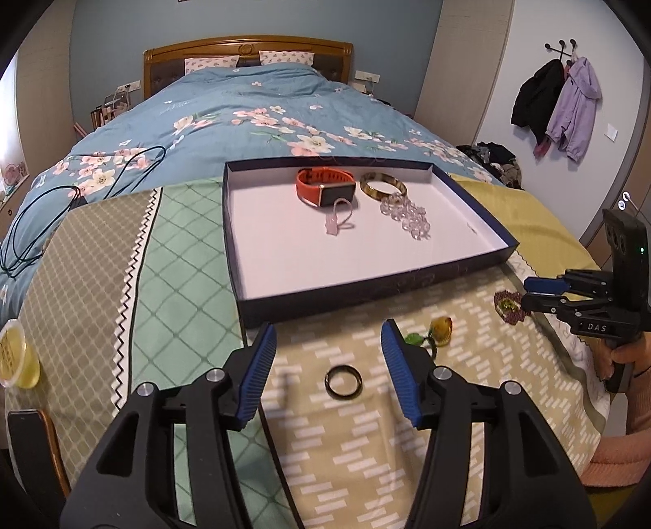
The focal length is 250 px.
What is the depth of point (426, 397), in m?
0.069
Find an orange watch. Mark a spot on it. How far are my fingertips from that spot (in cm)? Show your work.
Where the fingertips would meet: pixel (328, 327), depth ≈ 13.1 cm
Orange watch: pixel (315, 191), depth ≈ 24.4 cm
Forward = object depth - fingertip depth = 24.4 - 13.1 = 11.3 cm
Right of the fingertips ≈ -1.3 cm
Down from the fingertips ≈ -10.5 cm
Distance = √(forward² + right² + down²) = √(11.3² + (-1.3)² + (-10.5)²) = 15.5 cm
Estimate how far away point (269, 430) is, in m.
0.111
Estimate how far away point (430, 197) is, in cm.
32.3
